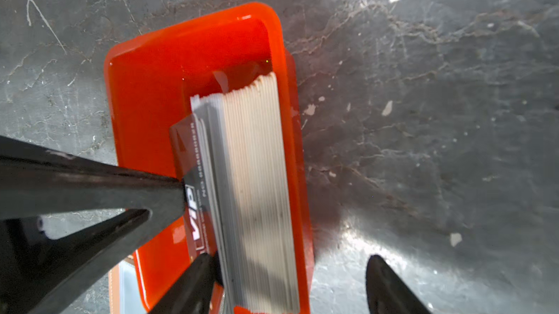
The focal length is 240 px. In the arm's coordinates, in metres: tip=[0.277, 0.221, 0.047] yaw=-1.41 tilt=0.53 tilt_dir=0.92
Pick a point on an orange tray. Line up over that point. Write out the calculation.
Orange tray: pixel (149, 80)
Going straight down, the gripper lands at: (289, 265)
Gap right in the picture ≈ -0.088 m
Gap up in the picture ≈ 0.074 m
Picture right, in the arm's axes = (cos(yaw), sin(yaw)) = (cos(-1.41), sin(-1.41)) = (0.160, -0.987)
Picture up, in the arm's axes = (-sin(yaw), cos(yaw)) = (0.987, 0.160)
Move = gap right * picture right + gap up * picture up = -0.088 * (0.160, -0.987) + 0.074 * (0.987, 0.160) = (0.059, 0.099) m
Goal = tip + move = (0.277, 0.221) + (0.059, 0.099) = (0.336, 0.320) m
Length of the move = sqrt(0.059^2 + 0.099^2) = 0.115 m
Lined up already (within 0.02 m)? 0.115 >= 0.02, so no
